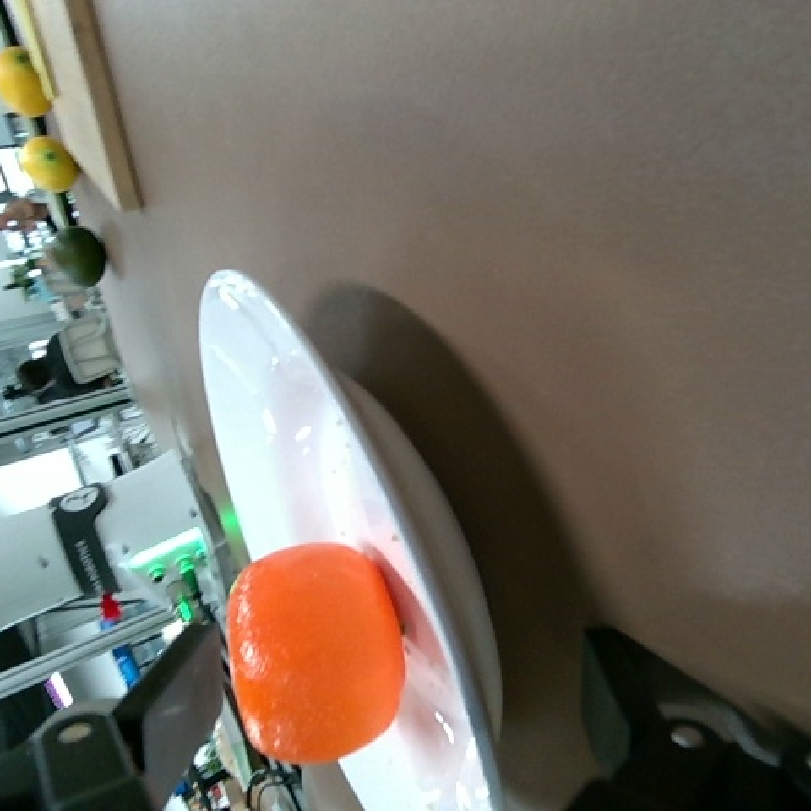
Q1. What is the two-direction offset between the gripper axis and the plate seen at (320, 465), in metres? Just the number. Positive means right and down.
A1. (-0.040, -0.025)

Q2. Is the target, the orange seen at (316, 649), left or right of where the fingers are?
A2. left

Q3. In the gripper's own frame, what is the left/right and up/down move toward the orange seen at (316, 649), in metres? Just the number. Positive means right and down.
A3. (-0.031, 0.022)

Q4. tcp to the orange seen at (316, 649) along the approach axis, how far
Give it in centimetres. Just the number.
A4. 4.2

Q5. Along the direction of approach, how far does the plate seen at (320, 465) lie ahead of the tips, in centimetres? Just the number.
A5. 10.1

